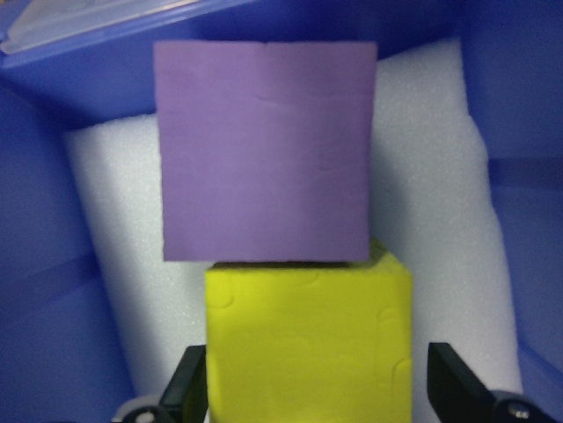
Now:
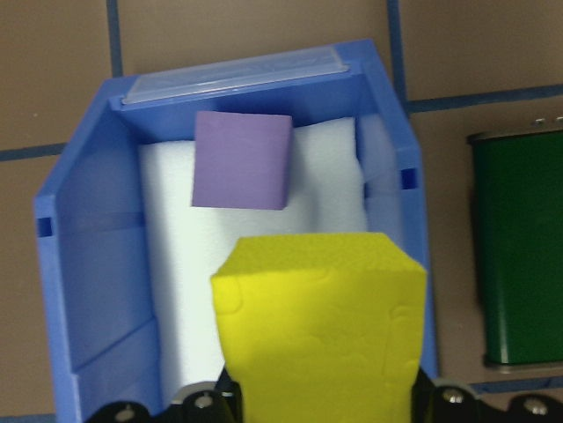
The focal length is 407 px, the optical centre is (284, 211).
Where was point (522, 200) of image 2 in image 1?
out of view
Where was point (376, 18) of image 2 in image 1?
out of view
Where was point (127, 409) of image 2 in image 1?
on the gripper
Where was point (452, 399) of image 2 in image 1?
on the gripper
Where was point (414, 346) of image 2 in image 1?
moved
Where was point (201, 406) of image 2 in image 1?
on the gripper
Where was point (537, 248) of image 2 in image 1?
out of view
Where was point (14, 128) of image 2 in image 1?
out of view
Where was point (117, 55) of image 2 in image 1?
out of view
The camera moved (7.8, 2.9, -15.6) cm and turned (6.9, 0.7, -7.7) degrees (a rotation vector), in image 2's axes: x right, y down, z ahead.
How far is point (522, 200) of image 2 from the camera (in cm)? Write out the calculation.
In image 1: out of view, so can't triangulate
Estimated depth: about 27.9 cm
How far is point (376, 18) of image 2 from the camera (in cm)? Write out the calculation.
In image 1: out of view, so can't triangulate
Estimated depth: about 35.3 cm
